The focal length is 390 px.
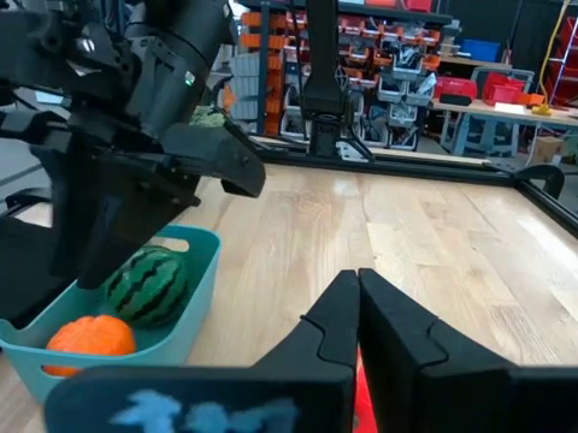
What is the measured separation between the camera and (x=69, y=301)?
29.2 cm

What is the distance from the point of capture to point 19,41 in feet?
0.62

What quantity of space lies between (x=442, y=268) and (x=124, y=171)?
33.8 centimetres

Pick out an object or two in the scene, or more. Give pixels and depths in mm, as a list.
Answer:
- dark green striped ball [149,285]: 292 mm
- tupperware [190,306]: 272 mm
- orange ball [92,337]: 250 mm

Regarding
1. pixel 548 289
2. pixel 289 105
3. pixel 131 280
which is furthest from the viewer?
pixel 289 105

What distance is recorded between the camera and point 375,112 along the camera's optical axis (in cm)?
212.6

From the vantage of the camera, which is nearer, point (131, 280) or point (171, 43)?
point (171, 43)

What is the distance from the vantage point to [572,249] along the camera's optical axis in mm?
474

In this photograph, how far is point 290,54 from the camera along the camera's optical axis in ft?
7.48

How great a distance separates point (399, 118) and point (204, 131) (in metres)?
2.02

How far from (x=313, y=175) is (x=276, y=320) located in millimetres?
368

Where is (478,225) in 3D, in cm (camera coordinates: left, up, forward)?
(-26.3, -1.3, 52.4)

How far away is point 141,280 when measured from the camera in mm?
291

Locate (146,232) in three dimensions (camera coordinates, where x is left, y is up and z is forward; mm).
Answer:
(85, -10, 240)

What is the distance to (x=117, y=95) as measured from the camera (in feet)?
0.72

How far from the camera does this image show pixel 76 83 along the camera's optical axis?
0.662 feet

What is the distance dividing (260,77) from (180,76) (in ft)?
7.44

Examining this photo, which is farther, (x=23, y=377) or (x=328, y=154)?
(x=328, y=154)
